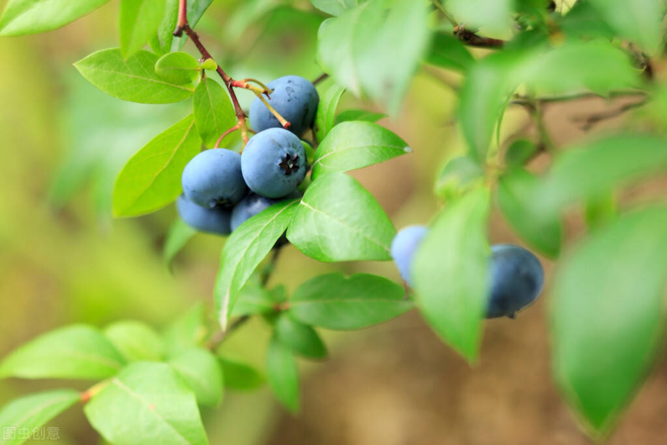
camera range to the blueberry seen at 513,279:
16.8 cm
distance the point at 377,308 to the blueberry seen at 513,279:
4.2 cm
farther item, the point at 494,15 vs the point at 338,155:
The point at 338,155
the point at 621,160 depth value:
11.5 cm
